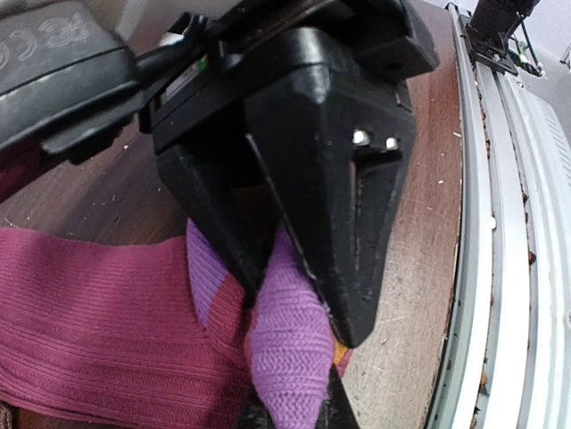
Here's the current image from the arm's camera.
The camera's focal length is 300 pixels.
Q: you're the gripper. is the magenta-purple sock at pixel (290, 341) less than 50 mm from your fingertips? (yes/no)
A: Yes
